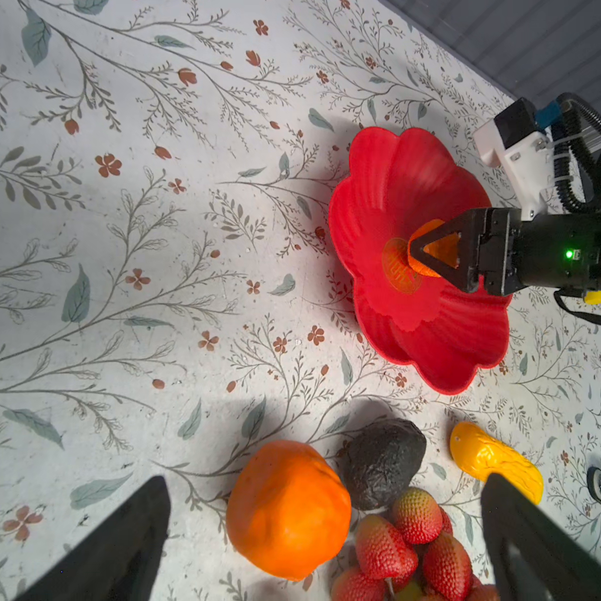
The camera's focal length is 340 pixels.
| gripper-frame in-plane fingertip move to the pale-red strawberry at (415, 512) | 7 cm right, then 17 cm down. |
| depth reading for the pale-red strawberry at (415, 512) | 26 cm. |
